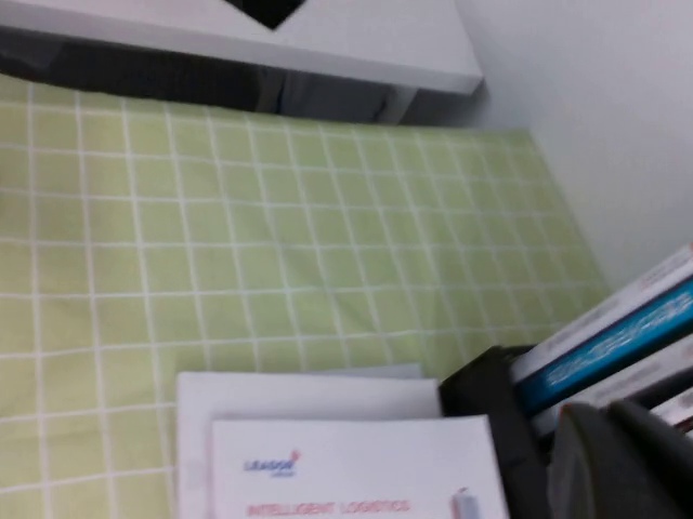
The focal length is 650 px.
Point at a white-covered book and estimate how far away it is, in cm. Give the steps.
Location: (413, 469)
Edge pixels: (212, 467), (497, 467)
Size in pixels = 497 - 212 = 285 px
Physical size ~ 22.1 cm
Distance from the camera = focal length * physical size / size in pixels = 650 * 22.1 / 285 = 50.4 cm
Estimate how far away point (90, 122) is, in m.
0.584
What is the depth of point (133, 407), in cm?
47.2
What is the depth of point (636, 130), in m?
0.703
